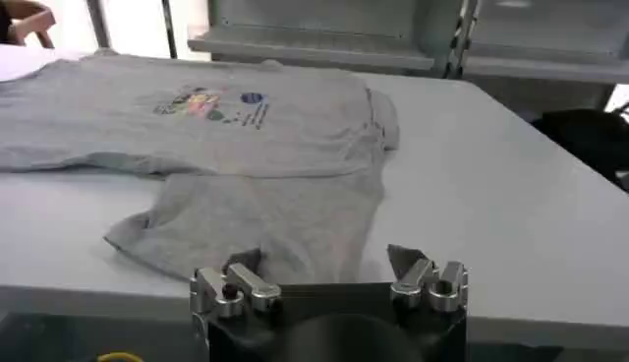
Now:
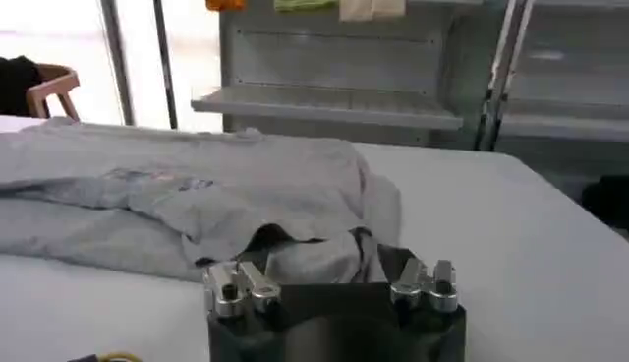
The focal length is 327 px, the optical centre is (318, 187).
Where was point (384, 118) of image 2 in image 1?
[366, 59]
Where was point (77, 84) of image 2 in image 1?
[53, 21]
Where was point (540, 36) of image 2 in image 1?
out of view
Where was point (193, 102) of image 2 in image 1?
[189, 42]
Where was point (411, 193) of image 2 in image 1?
[400, 103]
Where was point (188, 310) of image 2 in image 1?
[288, 150]
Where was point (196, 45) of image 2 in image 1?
out of view
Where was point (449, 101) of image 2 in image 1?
[422, 45]
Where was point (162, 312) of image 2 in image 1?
[274, 151]
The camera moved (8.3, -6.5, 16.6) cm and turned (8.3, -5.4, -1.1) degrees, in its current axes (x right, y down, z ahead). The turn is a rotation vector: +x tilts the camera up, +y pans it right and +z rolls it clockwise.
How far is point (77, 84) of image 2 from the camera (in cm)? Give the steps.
In image 1: (53, 21)
Lens distortion: small
Corrected for the turn = (53, 21) rotated by (-8.3, 5.4, 1.1) degrees = (116, 81)
Disparity in x = 116 - 77 = 39 px
Pixels from centre = 116 - 318 = -202 px
Depth = (focal length * move right - pixels from centre * move ahead) / disparity = (327 * 8.3 - (-202) * 16.6) / 39 = (2714.1 - (-3353.2)) / 39 = 6067.3 / 39 = 155.6 cm
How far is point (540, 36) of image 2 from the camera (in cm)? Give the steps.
In image 1: out of view, so can't triangulate
Estimated depth ~ 115.7 cm
